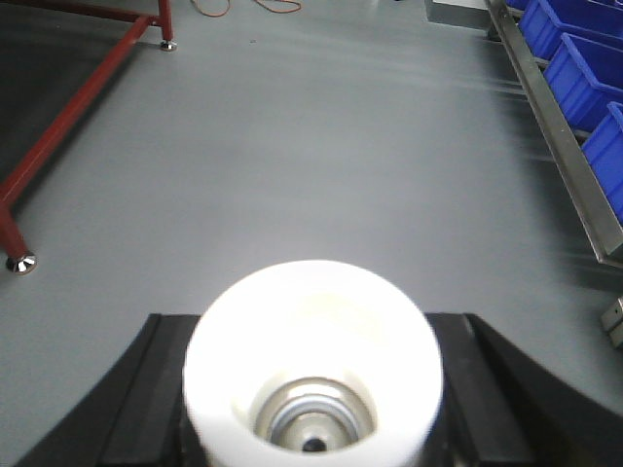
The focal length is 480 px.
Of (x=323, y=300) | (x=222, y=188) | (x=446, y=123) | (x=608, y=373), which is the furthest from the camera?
(x=446, y=123)

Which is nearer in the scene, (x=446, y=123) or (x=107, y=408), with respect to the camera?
(x=107, y=408)

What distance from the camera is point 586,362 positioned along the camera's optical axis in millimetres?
1376

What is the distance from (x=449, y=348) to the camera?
0.393 feet

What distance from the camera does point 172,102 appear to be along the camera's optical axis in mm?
1922

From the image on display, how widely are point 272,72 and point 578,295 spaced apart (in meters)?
1.511

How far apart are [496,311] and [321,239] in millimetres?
569

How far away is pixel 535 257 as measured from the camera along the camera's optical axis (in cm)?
163.4

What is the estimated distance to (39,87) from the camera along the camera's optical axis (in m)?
1.851

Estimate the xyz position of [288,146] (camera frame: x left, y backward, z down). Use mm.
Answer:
(89, -1844, -269)

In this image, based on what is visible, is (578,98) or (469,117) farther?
(469,117)

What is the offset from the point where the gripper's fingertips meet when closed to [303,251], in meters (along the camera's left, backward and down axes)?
(0.027, -1.378, 0.078)

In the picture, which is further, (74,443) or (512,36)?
(512,36)

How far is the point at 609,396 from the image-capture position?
1311 millimetres

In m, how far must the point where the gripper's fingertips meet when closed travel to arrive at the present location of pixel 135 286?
1.006

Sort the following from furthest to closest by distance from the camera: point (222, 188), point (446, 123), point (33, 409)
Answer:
point (446, 123), point (222, 188), point (33, 409)

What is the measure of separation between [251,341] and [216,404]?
0.055 feet

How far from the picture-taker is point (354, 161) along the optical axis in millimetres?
1839

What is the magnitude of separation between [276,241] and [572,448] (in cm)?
144.1

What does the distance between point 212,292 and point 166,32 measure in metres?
1.354

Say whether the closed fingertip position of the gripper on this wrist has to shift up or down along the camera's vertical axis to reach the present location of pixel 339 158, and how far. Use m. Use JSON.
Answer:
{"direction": "up", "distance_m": 0.255}

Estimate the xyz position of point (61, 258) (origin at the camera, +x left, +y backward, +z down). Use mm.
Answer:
(538, -1048, 90)

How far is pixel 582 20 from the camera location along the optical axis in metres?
2.125

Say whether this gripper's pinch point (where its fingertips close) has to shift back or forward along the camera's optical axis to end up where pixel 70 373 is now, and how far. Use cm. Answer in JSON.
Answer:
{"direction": "forward", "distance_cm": 90.9}

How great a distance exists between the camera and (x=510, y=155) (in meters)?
2.023

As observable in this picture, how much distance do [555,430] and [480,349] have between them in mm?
28

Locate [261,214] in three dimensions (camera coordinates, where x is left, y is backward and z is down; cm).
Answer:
(16.5, -158.2, -0.7)
